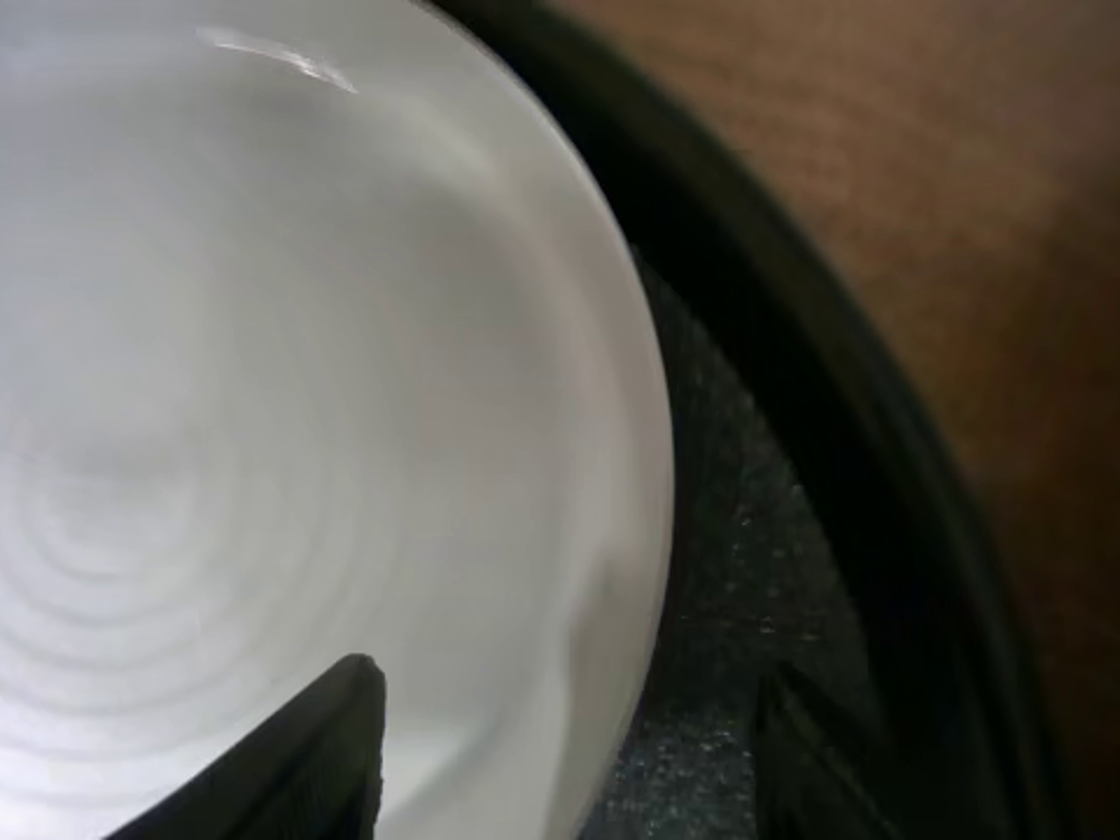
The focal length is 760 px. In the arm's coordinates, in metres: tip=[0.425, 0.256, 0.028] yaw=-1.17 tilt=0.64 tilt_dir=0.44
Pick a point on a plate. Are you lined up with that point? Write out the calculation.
Plate: at (246, 395)
Going straight down, the gripper lands at: (567, 670)
Gap right in the picture ≈ -0.057 m
Gap up in the picture ≈ 0.045 m
Picture right, in the arm's axes = (cos(yaw), sin(yaw)) = (cos(-1.17), sin(-1.17)) = (0.390, -0.921)
Picture up, in the arm's axes = (-sin(yaw), cos(yaw)) = (0.921, 0.390)
Move = gap right * picture right + gap up * picture up = -0.057 * (0.390, -0.921) + 0.045 * (0.921, 0.390) = (0.019, 0.070) m
Goal = tip + move = (0.425, 0.256) + (0.019, 0.070) = (0.444, 0.326) m
Length of the move = sqrt(0.019^2 + 0.070^2) = 0.073 m
Lined up (within 0.02 m)? 0.073 >= 0.02, so no
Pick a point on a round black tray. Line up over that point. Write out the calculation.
Round black tray: at (712, 234)
Going straight down, the gripper lands at: (567, 670)
Gap right in the picture ≈ 0.023 m
Gap up in the picture ≈ 0.067 m
Picture right, in the arm's axes = (cos(yaw), sin(yaw)) = (cos(-1.17), sin(-1.17)) = (0.390, -0.921)
Picture up, in the arm's axes = (-sin(yaw), cos(yaw)) = (0.921, 0.390)
Move = gap right * picture right + gap up * picture up = 0.023 * (0.390, -0.921) + 0.067 * (0.921, 0.390) = (0.071, 0.005) m
Goal = tip + move = (0.425, 0.256) + (0.071, 0.005) = (0.496, 0.261) m
Length of the move = sqrt(0.071^2 + 0.005^2) = 0.071 m
Lined up to begin with (within 0.02 m)? 0.071 >= 0.02, so no
